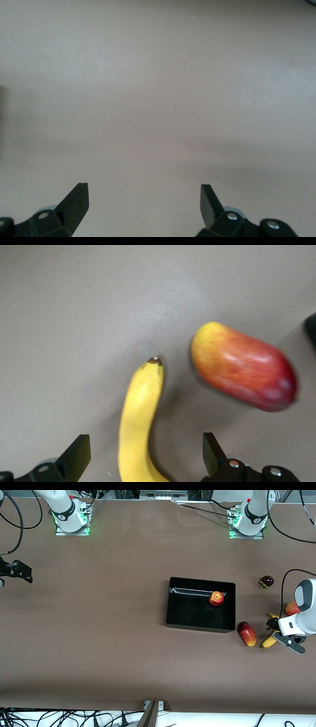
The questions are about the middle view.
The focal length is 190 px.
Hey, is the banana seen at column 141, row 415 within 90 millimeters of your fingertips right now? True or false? True.
